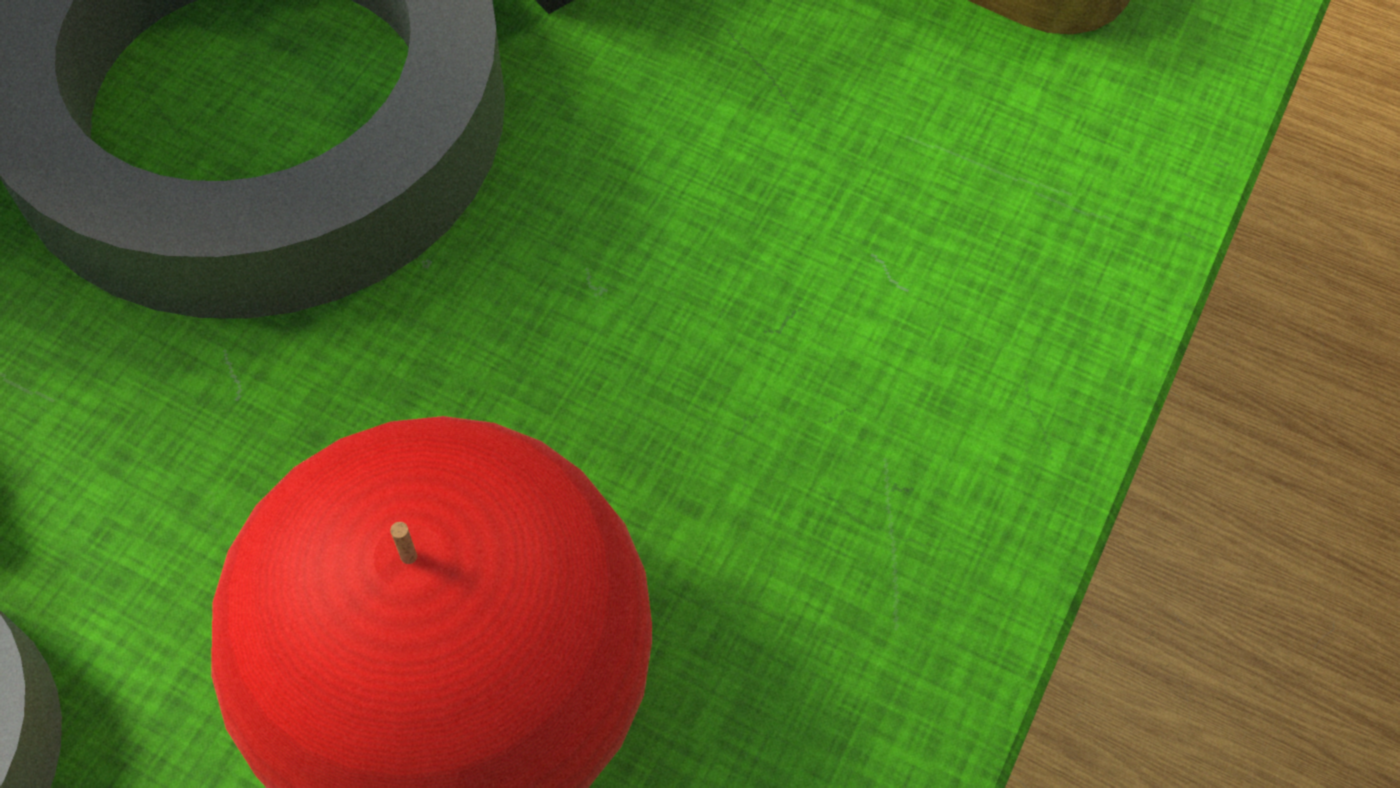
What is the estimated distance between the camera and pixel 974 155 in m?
0.352

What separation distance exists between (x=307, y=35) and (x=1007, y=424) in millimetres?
188

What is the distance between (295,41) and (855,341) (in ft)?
0.501

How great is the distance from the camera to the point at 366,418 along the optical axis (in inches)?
12.42

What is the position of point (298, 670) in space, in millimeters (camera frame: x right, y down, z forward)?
(-60, 41, 226)

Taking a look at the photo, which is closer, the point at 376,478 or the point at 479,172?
the point at 376,478

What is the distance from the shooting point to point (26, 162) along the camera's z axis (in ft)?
1.031

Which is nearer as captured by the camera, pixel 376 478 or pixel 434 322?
pixel 376 478

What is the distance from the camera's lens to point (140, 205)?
1.017 feet

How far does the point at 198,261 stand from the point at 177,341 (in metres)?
0.025

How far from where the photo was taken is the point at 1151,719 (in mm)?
1022

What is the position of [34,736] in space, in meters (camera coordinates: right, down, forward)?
(-0.118, 0.061, 0.269)

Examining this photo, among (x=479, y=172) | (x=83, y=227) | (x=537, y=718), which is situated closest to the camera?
(x=537, y=718)

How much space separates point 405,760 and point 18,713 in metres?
0.085

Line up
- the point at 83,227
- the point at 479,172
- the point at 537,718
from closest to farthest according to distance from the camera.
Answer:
the point at 537,718, the point at 83,227, the point at 479,172

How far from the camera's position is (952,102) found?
1.180ft

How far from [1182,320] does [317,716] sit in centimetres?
20.5

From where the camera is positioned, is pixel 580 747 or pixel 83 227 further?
pixel 83 227

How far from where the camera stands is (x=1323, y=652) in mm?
1048

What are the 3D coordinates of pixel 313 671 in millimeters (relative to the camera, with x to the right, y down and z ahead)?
(-57, 41, 226)

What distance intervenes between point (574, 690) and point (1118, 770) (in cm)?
85.1

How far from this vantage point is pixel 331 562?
0.754ft

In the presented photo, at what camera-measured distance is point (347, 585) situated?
0.228 meters
